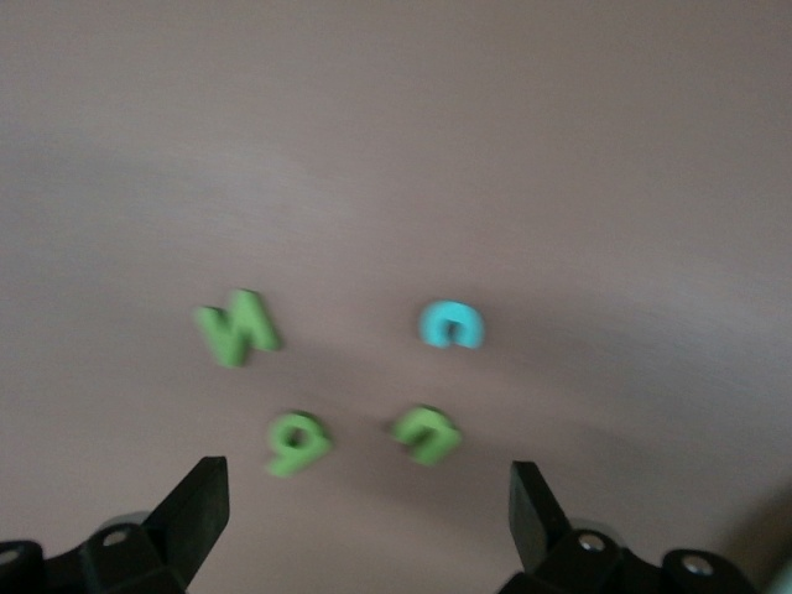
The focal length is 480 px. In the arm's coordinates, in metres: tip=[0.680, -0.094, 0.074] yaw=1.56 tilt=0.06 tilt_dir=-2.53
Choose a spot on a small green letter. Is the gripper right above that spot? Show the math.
Small green letter: at (301, 442)
Going straight down, the gripper lands at: (384, 419)
Error right in the image ≈ -0.043 m
Error up in the image ≈ -0.011 m
Image right, in the arm's axes = (cos(yaw), sin(yaw)) = (cos(1.56), sin(1.56)) = (0.011, 1.000)
Image up, in the arm's axes = (-sin(yaw), cos(yaw)) = (-1.000, 0.011)
Move = error right · image right + error up · image up = -0.043 · (0.011, 1.000) + (-0.011) · (-1.000, 0.011) = (0.011, -0.043) m
Target = tip + move = (0.680, -0.094) + (0.011, -0.043) = (0.691, -0.137) m
Length of the move = √(0.011² + (-0.043)²) = 0.044 m
Lined up (within 0.02 m)? 0.044 ≥ 0.02, so no
